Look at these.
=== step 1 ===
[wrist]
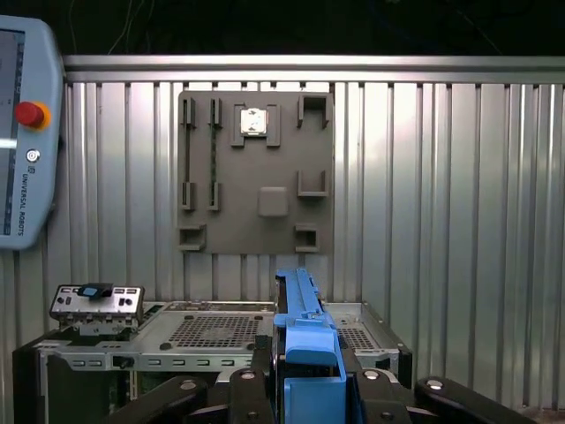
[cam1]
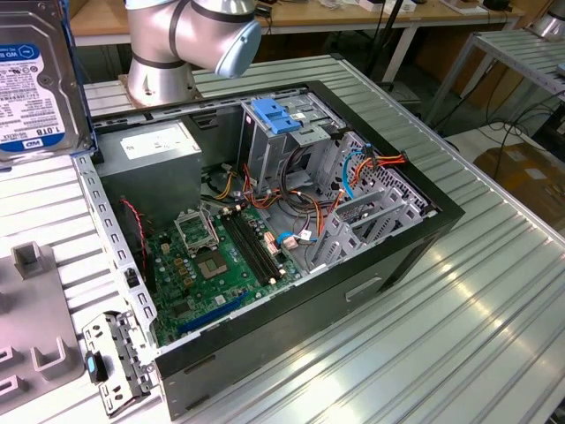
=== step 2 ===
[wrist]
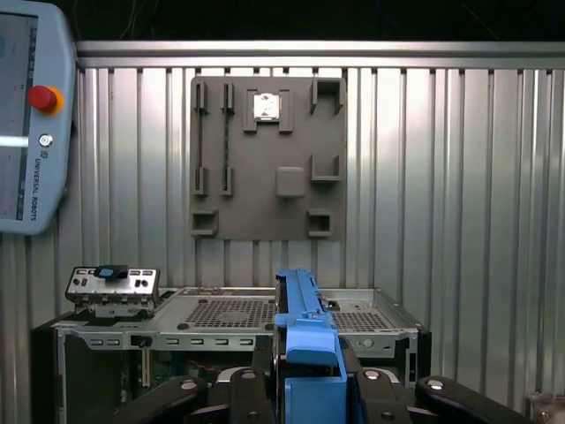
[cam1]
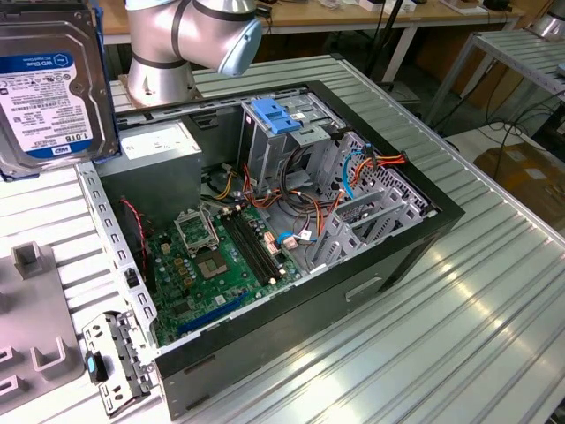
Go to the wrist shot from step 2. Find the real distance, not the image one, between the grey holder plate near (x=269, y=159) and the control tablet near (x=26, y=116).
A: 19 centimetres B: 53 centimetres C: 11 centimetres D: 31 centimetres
D
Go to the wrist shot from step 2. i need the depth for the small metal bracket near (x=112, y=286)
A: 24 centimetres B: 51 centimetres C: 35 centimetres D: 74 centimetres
C
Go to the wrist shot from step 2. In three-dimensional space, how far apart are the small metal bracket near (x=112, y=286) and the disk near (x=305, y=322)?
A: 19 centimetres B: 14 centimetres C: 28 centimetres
C
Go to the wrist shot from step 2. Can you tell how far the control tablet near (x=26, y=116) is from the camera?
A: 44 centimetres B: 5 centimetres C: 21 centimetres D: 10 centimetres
A
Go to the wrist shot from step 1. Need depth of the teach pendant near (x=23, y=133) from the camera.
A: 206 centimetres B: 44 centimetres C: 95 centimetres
B
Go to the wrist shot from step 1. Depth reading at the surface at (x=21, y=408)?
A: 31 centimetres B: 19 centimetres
A
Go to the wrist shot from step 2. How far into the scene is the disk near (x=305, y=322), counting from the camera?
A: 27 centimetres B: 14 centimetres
B
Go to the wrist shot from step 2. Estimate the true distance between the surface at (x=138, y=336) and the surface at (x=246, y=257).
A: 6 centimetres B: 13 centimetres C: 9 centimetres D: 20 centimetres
D
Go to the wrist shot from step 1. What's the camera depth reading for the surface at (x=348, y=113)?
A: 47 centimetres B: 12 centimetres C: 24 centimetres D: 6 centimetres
A
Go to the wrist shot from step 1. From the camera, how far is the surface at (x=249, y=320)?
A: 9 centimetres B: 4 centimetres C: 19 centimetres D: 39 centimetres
D
